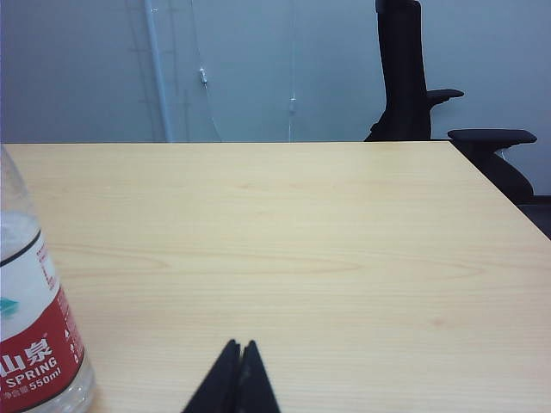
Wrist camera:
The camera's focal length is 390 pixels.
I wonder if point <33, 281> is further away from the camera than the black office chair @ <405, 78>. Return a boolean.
false

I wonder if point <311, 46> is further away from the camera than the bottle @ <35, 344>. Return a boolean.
true

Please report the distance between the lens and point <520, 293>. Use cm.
34.3

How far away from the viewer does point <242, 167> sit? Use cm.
61.5

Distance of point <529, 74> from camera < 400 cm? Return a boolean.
true

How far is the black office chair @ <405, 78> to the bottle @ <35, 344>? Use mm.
1148

